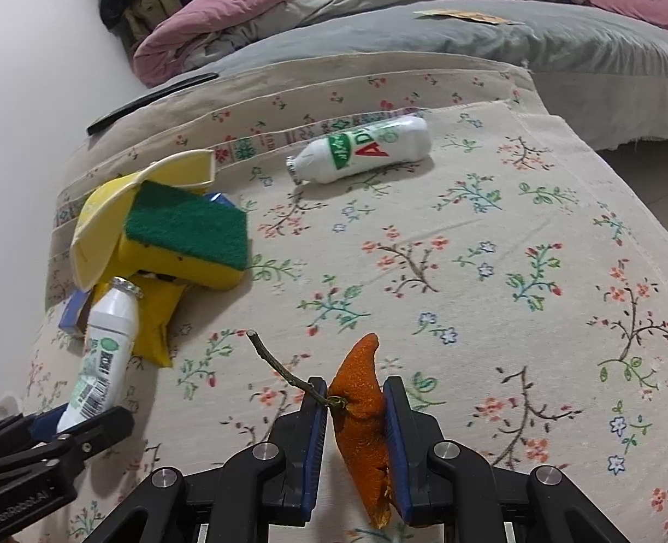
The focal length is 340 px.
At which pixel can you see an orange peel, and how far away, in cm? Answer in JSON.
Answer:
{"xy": [362, 409], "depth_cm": 9.9}

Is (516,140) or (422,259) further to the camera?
(516,140)

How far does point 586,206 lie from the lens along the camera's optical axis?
184 mm

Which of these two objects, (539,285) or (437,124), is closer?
(539,285)

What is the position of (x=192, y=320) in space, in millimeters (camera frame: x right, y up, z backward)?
(-98, -32, -216)

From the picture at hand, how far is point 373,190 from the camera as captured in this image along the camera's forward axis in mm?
253

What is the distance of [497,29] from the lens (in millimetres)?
290

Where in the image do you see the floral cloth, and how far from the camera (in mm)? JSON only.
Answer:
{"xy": [518, 273], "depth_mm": 168}

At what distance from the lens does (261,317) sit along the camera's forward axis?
7.93 inches

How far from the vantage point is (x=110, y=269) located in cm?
19.3

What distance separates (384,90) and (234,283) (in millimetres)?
228

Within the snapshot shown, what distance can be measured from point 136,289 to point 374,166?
196 millimetres

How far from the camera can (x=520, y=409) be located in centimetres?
12.2

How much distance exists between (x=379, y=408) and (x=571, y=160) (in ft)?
0.83

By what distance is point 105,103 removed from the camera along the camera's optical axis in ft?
4.60

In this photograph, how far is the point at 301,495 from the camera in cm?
6.1

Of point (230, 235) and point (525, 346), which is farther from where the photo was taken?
point (230, 235)

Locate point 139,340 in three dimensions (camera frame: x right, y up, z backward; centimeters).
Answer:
(-13.6, -4.5, -20.2)

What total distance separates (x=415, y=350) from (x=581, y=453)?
9.5 cm
